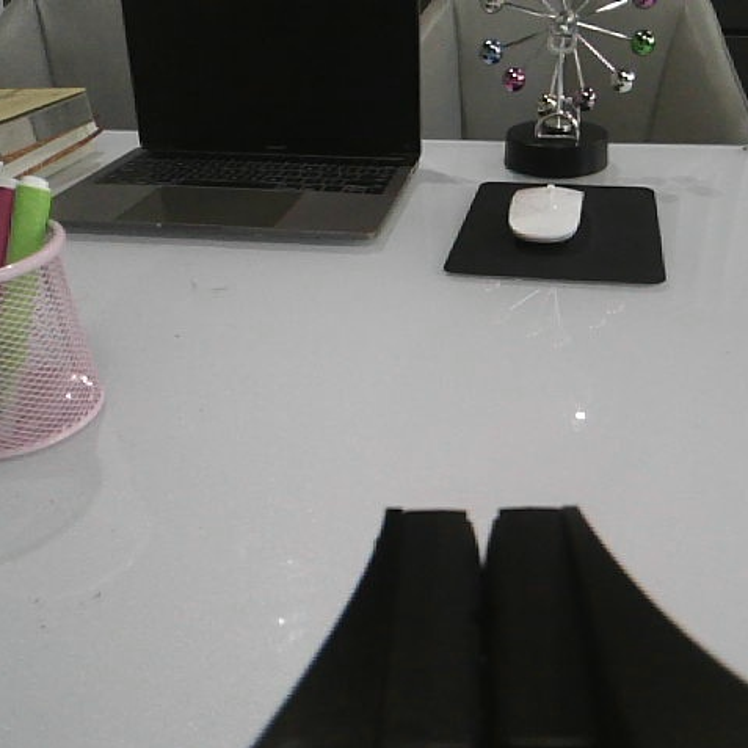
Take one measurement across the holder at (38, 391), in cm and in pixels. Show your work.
Real size ≈ 10.4 cm
Edge pixels: (38, 251), (38, 449)
Size in the image = 449 - 251 = 198 px
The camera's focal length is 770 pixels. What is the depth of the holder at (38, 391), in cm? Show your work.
Depth = focal length · real size / size in the image = 770 · 10.4 / 198 = 40.4 cm
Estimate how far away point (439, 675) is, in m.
0.081
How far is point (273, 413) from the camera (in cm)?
42.7
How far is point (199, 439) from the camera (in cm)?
40.6
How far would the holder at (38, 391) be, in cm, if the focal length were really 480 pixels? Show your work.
Depth = focal length · real size / size in the image = 480 · 10.4 / 198 = 25.2 cm
